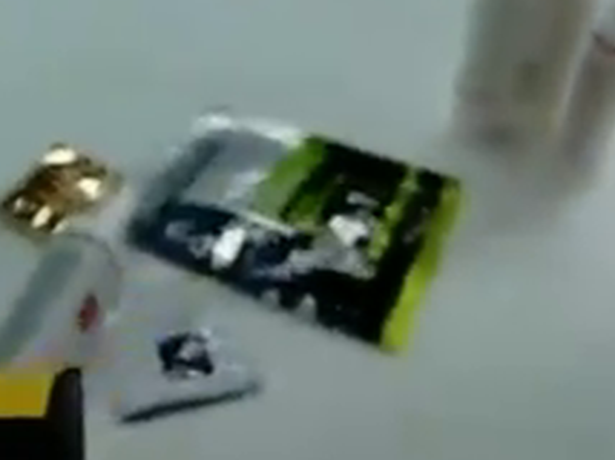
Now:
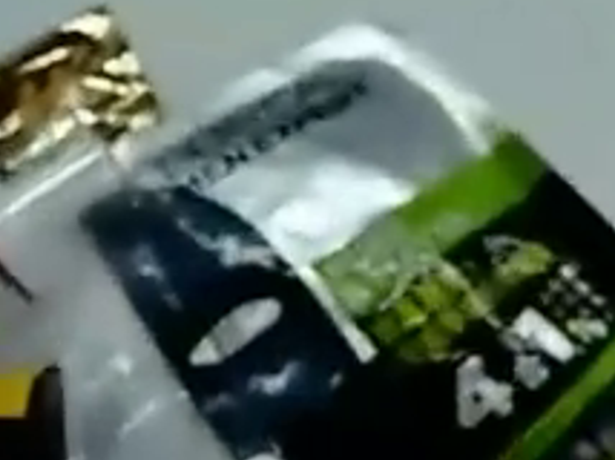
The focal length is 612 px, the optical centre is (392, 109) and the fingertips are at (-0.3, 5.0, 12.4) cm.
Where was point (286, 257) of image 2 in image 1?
[233, 214]
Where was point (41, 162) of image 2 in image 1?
[84, 219]
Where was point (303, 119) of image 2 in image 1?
[204, 160]
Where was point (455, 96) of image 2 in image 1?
[272, 129]
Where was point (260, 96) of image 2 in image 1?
[176, 158]
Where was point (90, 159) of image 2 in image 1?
[110, 209]
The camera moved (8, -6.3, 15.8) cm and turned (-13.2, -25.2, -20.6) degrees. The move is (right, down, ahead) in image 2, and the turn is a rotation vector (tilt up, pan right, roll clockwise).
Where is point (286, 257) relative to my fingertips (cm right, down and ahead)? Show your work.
Same point in image 1: (233, 214)
Lens distortion: small
Corrected for the turn = (233, 214) rotated by (13.2, 25.2, 20.6) degrees = (502, 59)
Shift in x = 502 - 286 = 216 px
Pixels from centre = 502 - 392 = 110 px
Depth = (focal length × move right - pixels from centre × move ahead) / shift = (612 × 8 - 110 × 15.8) / 216 = (4896 - 1738) / 216 = 3158 / 216 = 14.6 cm
Right of the camera = (x - centre x) × depth / focal length = (286 - 392) × 14.6 / 612 = -2.5 cm
Down from the camera = (y - centre y) × depth / focal length = (257 - 109) × 14.6 / 612 = 3.5 cm
Offset = (right, down, depth) - fingertips = (-2.5, 3.5, 14.6) - (-0.3, 5.0, 12.4) = (-2.2, -1.5, 2.2) cm
Is that point where the fingertips would close? no
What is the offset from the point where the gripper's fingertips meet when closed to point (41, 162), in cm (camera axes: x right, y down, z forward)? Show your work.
Same point in image 1: (84, 219)
Lens distortion: large, but it has little effect on this depth
Corrected for the turn = (84, 219) rotated by (13.2, 25.2, 20.6) degrees = (379, 16)
Shift in x = 379 - 41 = 338 px
Pixels from centre = 379 - 392 = -13 px
Depth = (focal length × move right - pixels from centre × move ahead) / shift = (612 × 8 - (-13) × 15.8) / 338 = (4896 - (-205.4)) / 338 = 5101.4 / 338 = 15.1 cm
Right of the camera ≈ -9.8 cm
Down from the camera ≈ 1.5 cm
Offset = (right, down, depth) - fingertips = (-9.8, 1.5, 15.1) - (-0.3, 5.0, 12.4) = (-9.5, -3.5, 2.7) cm
Is that point where the fingertips would close? no
